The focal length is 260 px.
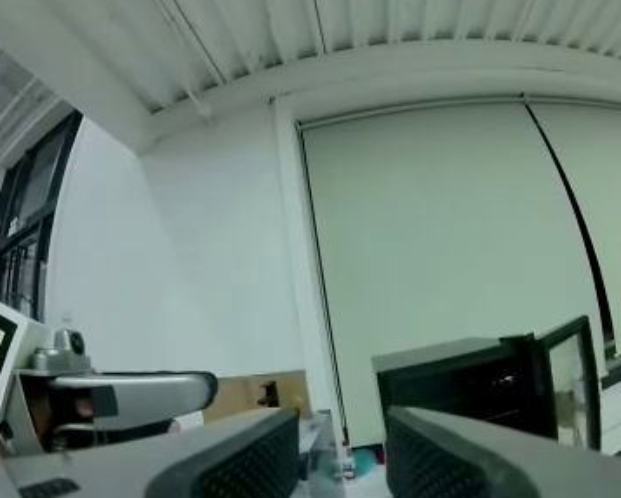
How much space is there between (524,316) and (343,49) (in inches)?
80.13

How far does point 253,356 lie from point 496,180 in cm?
175.7

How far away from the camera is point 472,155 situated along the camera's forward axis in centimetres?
146.9

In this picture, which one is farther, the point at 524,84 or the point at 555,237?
the point at 524,84

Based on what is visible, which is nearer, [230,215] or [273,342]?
[273,342]

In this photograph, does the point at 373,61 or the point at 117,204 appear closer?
the point at 373,61

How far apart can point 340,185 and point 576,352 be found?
4.704 ft

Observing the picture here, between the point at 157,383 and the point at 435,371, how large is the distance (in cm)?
54.8

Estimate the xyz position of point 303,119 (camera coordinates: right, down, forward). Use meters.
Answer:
(-0.061, -0.916, 1.787)

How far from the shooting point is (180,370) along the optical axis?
1328 mm

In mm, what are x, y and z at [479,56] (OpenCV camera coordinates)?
(1110, -1372, 1400)

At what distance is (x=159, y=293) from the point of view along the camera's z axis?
1.495 metres

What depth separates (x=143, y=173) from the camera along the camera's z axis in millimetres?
1828

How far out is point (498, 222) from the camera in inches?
51.95

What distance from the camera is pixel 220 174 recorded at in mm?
1629

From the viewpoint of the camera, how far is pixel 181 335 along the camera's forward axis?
1383mm

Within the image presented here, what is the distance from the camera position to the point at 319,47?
1.548 meters

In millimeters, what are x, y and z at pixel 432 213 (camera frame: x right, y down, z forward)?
(704, -220, 1429)

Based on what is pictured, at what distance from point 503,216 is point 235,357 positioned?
171.7 centimetres

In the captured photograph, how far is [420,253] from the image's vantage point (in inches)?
54.40

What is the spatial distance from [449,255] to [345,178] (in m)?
0.782
